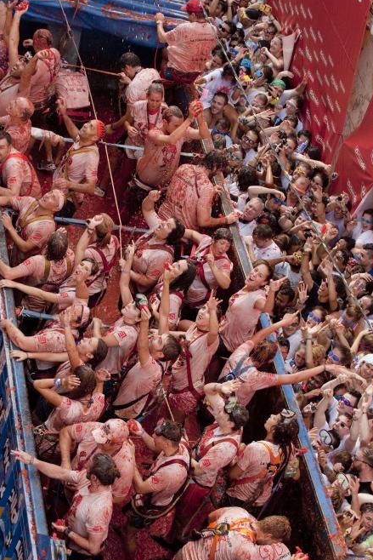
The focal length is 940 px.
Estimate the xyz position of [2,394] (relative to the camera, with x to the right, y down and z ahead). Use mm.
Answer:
(-1442, 894, 7385)

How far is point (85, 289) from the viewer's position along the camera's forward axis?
24.5 ft

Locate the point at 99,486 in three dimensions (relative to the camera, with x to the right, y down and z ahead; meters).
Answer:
(-0.55, 1.30, 5.98)

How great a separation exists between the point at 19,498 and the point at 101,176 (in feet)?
16.3

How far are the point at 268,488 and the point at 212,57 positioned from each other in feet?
26.9

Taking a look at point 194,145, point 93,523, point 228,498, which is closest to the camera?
point 93,523

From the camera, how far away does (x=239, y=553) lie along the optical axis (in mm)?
6225

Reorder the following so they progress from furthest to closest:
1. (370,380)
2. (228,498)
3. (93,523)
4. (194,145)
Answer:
(194,145), (370,380), (228,498), (93,523)

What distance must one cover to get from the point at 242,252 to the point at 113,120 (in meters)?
3.53

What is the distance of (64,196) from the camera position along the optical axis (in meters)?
8.92

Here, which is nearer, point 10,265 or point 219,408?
point 219,408

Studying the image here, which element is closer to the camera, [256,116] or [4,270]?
[4,270]

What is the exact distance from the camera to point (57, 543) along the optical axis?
5791mm

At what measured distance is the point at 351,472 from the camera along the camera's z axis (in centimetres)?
803

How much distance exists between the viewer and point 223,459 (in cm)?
670

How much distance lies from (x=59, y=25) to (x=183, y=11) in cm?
192

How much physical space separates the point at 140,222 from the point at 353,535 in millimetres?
4267

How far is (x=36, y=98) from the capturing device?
10131 mm

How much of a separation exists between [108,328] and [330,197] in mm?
4844

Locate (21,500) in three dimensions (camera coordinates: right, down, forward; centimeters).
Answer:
(-112, 150, 641)

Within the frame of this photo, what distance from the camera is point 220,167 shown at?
9.20 m

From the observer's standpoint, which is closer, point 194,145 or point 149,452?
point 149,452

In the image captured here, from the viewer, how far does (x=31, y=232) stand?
26.4 ft
